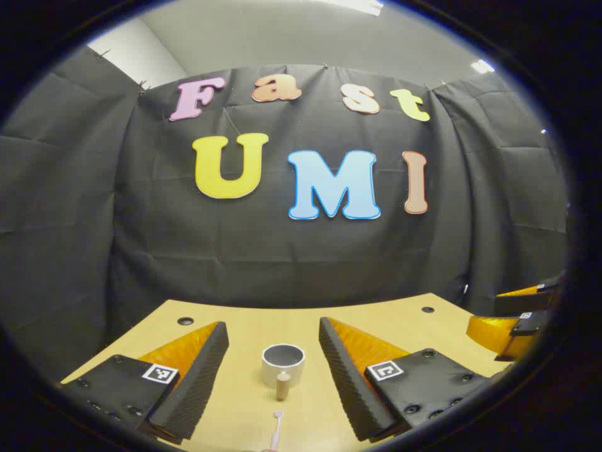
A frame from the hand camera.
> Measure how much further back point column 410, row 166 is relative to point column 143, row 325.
326mm
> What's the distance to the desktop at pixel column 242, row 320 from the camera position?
410mm
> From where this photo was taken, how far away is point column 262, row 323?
404mm
